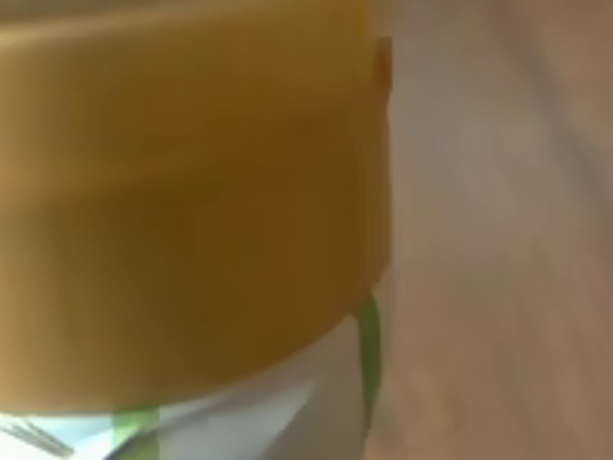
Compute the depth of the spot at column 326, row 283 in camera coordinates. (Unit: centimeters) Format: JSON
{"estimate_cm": 6.9}
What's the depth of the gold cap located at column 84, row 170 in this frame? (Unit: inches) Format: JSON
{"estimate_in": 2.3}
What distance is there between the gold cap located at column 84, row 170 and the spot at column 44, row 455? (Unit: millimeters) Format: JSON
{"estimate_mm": 21}
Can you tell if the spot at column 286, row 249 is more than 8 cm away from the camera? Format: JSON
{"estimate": false}
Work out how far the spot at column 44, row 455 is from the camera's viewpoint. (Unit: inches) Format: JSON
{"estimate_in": 2.6}
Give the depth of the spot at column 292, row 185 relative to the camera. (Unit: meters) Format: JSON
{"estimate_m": 0.064}
